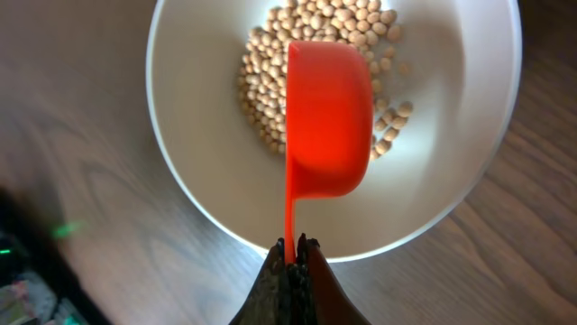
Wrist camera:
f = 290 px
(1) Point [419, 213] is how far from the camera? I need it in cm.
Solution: About 12.3 centimeters.
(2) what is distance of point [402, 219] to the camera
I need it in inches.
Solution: About 5.1 inches.
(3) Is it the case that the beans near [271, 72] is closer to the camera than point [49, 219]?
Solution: Yep.
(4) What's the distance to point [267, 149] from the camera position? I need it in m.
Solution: About 0.204 meters.
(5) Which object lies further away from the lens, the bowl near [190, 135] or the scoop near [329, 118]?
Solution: The bowl.
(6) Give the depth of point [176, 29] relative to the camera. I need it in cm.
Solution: About 15.6 centimeters.
